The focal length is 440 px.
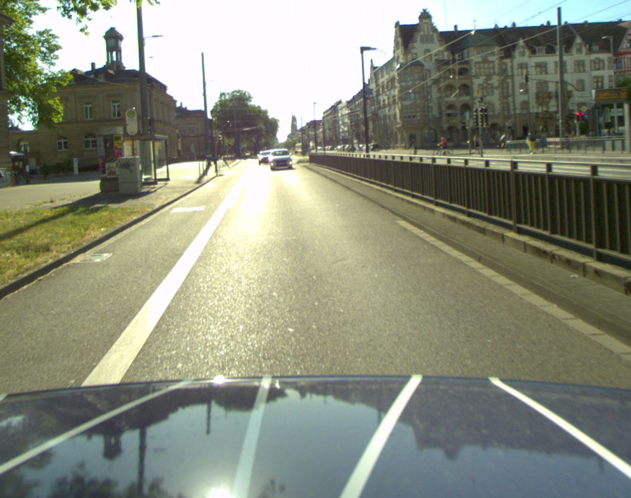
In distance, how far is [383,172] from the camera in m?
12.5

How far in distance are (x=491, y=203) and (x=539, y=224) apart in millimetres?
1174

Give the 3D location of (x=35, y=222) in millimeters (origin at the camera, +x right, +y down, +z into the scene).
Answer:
(-7014, -627, 10440)

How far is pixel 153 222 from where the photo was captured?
35.8 feet

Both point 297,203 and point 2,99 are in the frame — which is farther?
point 2,99

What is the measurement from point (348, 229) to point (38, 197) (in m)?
14.9

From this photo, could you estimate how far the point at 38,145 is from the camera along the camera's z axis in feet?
174

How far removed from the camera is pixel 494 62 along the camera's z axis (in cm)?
7754

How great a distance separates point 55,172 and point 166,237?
3872cm

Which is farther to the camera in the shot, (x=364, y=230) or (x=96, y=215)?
(x=96, y=215)

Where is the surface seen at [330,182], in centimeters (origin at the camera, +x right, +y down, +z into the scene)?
(55, -281, 1863)

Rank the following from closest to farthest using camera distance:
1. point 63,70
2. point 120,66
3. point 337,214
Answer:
point 337,214
point 63,70
point 120,66

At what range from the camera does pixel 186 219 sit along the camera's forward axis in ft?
36.3

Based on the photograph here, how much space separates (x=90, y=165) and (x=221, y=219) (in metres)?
44.7

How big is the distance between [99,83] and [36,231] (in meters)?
46.2

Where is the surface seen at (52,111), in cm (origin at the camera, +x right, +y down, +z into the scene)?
(-2016, -1025, 3047)

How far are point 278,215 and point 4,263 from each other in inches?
236

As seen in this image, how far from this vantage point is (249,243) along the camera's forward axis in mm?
7909

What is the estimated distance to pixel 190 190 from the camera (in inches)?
743

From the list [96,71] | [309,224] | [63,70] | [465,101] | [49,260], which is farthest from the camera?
[465,101]

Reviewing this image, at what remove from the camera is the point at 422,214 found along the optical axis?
913cm

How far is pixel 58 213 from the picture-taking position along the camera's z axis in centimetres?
1187
